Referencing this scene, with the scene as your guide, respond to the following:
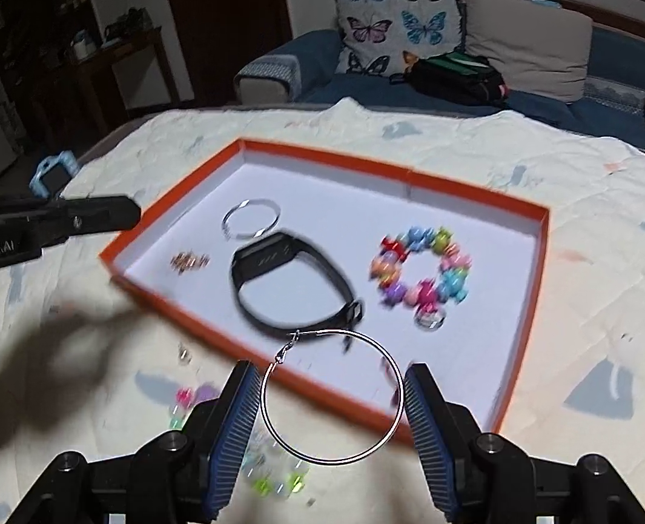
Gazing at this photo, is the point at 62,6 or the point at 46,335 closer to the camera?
the point at 46,335

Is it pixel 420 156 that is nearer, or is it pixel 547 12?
pixel 420 156

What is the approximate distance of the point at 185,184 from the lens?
32.4 cm

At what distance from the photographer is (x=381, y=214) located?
296mm

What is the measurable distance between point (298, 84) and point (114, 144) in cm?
99.0

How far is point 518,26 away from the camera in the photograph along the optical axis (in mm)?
1262

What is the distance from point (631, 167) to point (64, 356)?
23.08 inches

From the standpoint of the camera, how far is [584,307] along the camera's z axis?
20.2cm

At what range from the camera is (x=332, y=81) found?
5.141ft

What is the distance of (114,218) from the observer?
7.01 inches

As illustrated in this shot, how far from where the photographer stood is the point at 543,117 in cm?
116.5

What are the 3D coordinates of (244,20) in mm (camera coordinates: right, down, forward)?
(-493, -1521, 1954)

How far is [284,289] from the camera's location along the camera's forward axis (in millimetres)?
253

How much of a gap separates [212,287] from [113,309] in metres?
0.087

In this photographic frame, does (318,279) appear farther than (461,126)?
No

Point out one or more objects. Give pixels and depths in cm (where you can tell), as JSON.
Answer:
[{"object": "silver bangle", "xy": [252, 218]}, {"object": "gold charm", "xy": [189, 262], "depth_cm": 28.4}, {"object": "orange-rimmed white tray", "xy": [527, 211], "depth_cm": 24.8}, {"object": "blue gadget", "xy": [52, 174], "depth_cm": 44.4}, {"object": "large silver hoop earring", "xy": [332, 395]}, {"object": "black wristband", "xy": [294, 286], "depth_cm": 25.3}]

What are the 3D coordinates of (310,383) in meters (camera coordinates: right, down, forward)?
(-0.006, 0.058, 0.172)

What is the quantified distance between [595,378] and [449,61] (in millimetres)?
1527
